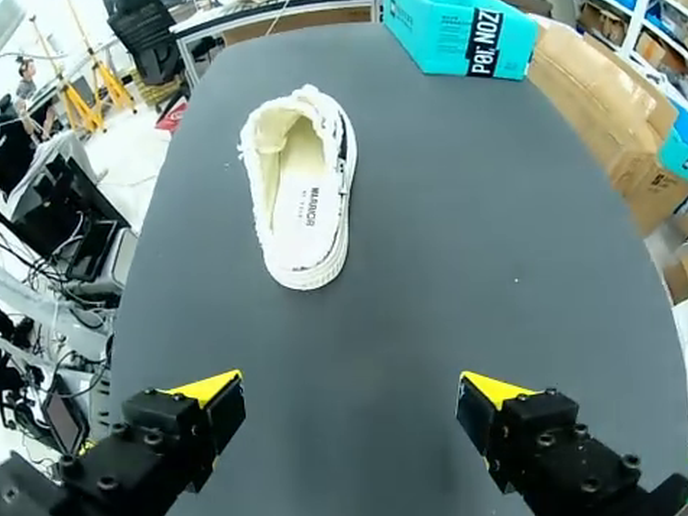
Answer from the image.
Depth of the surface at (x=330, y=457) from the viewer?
around 20.4 centimetres
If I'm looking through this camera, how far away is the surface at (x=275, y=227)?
around 28.0 centimetres
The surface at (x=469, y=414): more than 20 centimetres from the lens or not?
no
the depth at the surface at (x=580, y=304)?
around 24.9 centimetres
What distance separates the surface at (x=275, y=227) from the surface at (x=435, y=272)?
around 15.7 centimetres
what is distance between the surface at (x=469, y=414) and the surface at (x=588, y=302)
around 26.7 centimetres
